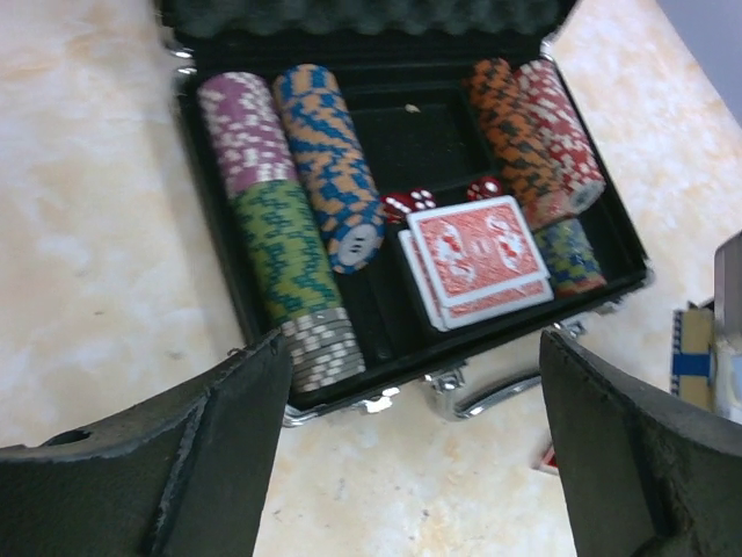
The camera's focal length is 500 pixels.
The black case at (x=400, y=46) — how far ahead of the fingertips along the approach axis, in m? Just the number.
0.26
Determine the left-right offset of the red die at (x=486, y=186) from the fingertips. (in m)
right 0.05
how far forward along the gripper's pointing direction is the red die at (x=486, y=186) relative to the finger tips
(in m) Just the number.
0.19
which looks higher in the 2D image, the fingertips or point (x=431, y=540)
the fingertips
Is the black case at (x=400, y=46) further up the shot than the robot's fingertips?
yes
